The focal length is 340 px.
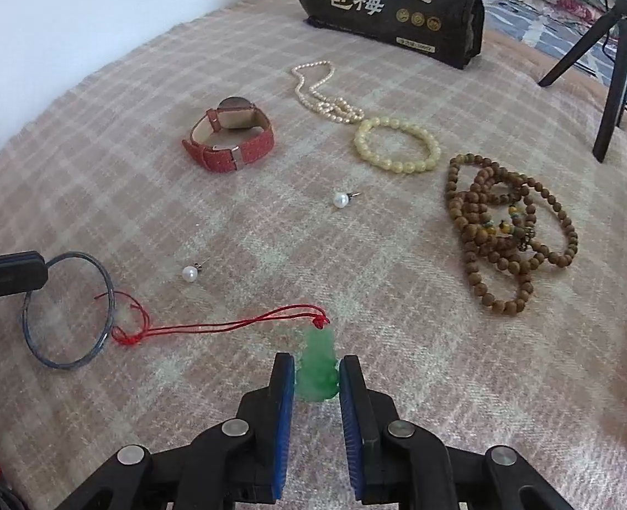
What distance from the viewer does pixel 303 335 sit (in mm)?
152

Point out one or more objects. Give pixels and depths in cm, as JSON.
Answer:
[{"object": "green pendant", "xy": [318, 365], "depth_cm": 12.1}, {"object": "plaid blanket", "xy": [115, 139], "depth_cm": 25.6}]

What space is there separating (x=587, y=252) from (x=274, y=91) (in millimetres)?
272

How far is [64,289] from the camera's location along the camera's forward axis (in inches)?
6.86

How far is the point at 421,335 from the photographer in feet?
0.483

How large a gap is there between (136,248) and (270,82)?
19.4 centimetres

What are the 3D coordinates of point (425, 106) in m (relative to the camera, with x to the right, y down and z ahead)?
(0.092, -0.124, 0.253)

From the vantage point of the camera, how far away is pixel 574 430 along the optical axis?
0.365 ft

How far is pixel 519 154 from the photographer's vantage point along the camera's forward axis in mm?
219

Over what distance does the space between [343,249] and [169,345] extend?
101mm

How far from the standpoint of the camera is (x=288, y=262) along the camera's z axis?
6.83 inches

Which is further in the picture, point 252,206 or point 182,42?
point 182,42

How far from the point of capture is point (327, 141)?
0.745 ft

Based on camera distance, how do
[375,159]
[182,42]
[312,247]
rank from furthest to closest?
[182,42]
[375,159]
[312,247]

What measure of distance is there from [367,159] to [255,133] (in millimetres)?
85

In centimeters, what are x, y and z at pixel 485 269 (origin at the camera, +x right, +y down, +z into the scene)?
(9.1, 0.7, 16.4)

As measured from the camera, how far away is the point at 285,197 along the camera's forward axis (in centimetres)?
19.9

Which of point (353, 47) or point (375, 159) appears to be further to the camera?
point (353, 47)
